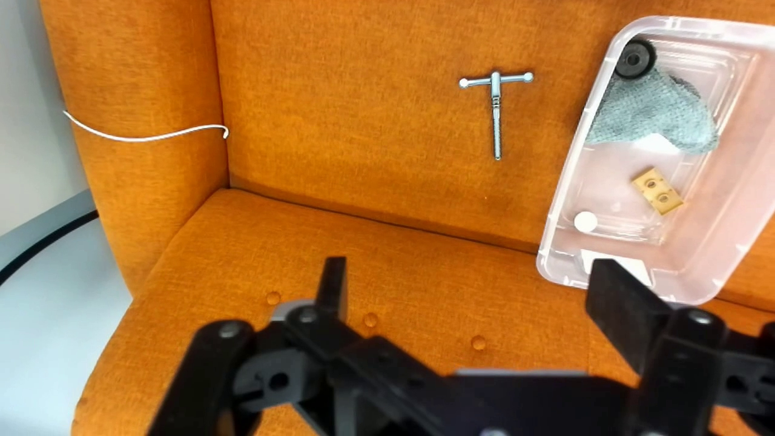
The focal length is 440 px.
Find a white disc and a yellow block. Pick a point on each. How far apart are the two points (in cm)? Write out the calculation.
White disc: at (585, 221), depth ~ 80.4 cm
Yellow block: at (658, 190), depth ~ 73.9 cm
Difference across the image ~ 10.5 cm
Depth difference = 80.4 - 73.9 = 6.5 cm
Total distance = sqrt(difference across the image**2 + depth difference**2) = sqrt(10.5**2 + 6.5**2) = 12.3 cm
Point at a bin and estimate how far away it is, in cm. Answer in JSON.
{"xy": [570, 163], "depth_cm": 63.9}
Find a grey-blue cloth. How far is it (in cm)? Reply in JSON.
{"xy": [660, 115], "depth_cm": 63.9}
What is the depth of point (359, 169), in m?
0.859
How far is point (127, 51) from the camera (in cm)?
69.2
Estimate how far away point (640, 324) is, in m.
0.129
